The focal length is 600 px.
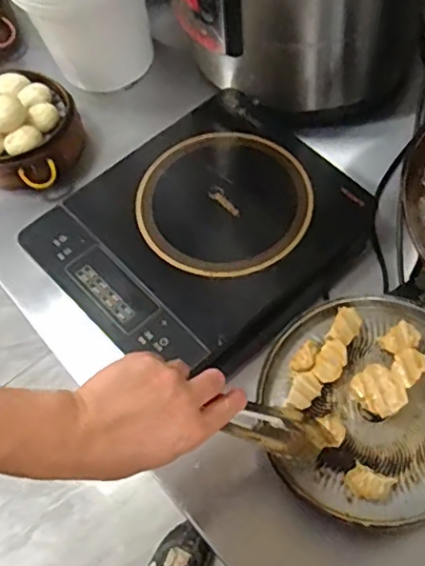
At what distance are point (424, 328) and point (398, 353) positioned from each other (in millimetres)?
55

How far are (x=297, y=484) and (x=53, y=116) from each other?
0.582m

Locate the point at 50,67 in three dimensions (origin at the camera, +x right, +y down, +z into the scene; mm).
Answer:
(-258, -348, 1040)

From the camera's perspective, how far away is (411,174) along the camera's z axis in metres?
0.592

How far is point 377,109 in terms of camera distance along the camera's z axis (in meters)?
0.861

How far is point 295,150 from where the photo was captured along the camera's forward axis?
0.920 meters

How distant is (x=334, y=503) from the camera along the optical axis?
0.579 meters

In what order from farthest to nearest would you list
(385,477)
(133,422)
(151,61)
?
(151,61) > (385,477) > (133,422)

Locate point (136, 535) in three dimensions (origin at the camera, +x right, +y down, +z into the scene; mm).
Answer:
(-176, 596, 1412)

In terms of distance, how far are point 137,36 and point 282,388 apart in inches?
21.83

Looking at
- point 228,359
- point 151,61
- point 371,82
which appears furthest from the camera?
point 151,61

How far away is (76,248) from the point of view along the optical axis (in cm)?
73.6

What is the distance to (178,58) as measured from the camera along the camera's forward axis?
3.175 ft

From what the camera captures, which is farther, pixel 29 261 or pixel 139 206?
pixel 29 261

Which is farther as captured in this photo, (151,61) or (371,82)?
(151,61)

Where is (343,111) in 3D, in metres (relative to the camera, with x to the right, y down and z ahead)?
(0.189, -0.244, 0.858)

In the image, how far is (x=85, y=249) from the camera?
0.735m

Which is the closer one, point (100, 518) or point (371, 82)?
point (371, 82)

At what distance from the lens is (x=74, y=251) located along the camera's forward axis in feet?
2.409

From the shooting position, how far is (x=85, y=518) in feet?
4.781

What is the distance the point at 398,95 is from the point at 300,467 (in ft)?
1.803

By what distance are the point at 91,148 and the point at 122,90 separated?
113 mm

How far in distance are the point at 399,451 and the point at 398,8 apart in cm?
53.5
